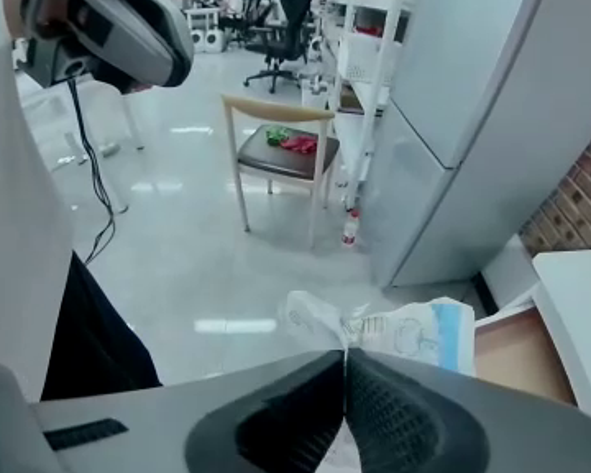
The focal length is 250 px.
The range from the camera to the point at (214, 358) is 98.5 cm.
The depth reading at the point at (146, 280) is 119.4 cm.
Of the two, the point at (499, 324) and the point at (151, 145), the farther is the point at (151, 145).
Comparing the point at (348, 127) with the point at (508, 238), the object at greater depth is the point at (348, 127).
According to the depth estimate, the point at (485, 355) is 46.9 cm from the camera.
